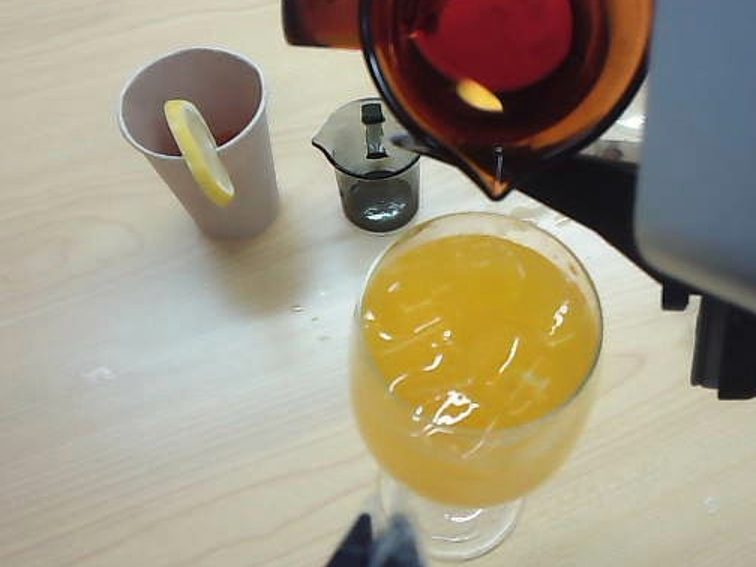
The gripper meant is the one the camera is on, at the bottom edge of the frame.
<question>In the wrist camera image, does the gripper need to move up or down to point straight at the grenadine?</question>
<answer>I'd say up.</answer>
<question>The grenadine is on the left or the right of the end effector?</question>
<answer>Should be right.</answer>
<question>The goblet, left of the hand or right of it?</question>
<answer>Confirmed: right.</answer>
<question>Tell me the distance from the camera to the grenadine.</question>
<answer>The grenadine sits about 15.5 cm away.</answer>
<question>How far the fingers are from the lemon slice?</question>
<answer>The gap is 25.0 cm.</answer>
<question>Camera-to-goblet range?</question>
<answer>The camera is 16.8 cm from the goblet.</answer>
